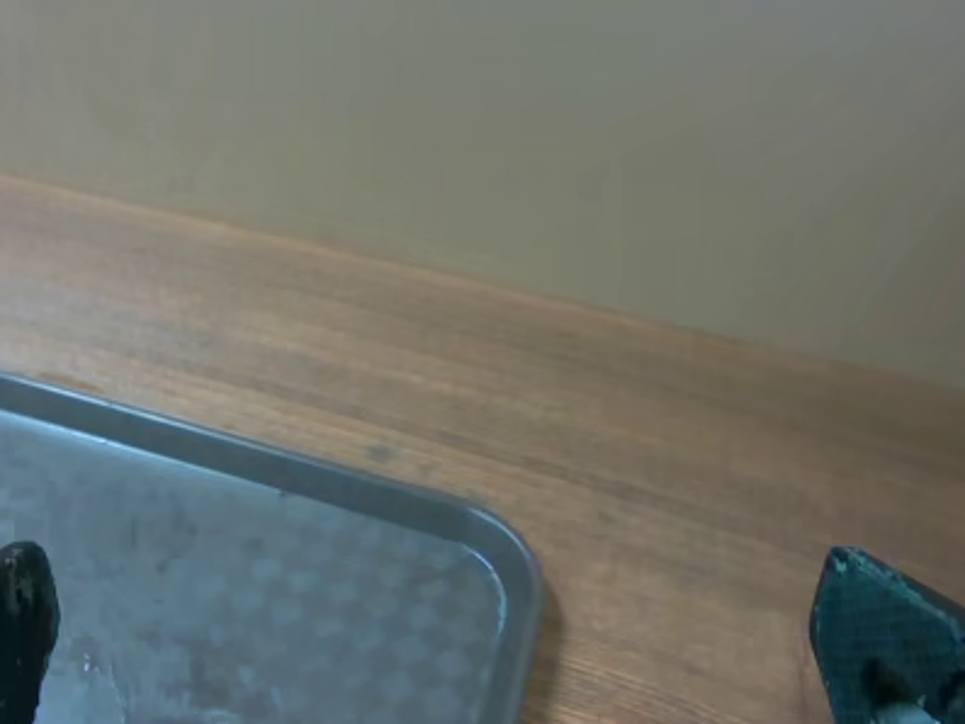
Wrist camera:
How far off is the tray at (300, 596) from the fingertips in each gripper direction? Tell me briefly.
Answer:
5.8 centimeters to the left, 18.1 centimeters down and 17.4 centimeters forward.
